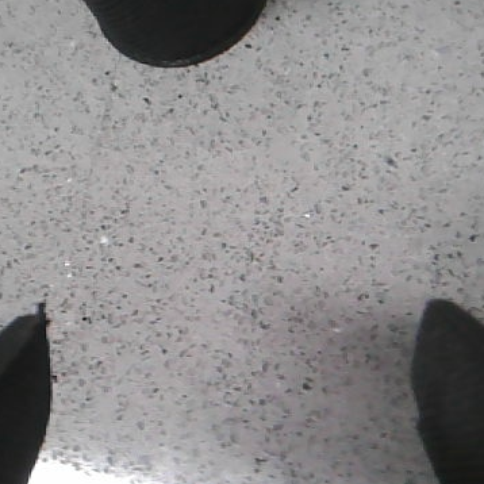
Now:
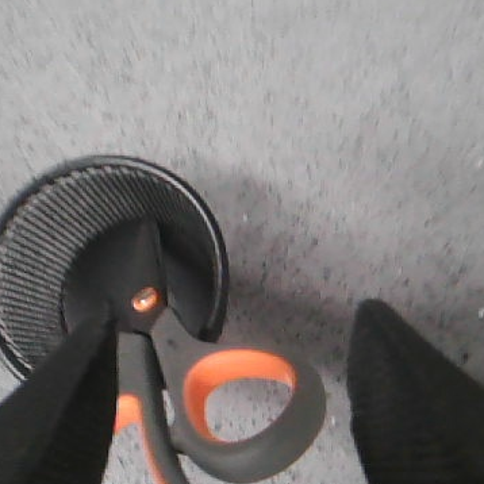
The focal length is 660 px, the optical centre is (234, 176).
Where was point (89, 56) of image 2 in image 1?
out of view
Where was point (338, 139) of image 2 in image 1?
out of view
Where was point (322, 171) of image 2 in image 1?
out of view
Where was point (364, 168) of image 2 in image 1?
out of view
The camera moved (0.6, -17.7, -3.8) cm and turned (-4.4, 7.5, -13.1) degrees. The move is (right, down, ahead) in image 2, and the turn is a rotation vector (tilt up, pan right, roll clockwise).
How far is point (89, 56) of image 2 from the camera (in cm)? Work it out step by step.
Same point in image 1: out of view, so can't triangulate
Depth ≈ 36.4 cm
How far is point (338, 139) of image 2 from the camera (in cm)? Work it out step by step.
Same point in image 1: out of view, so can't triangulate
Depth ≈ 34.6 cm
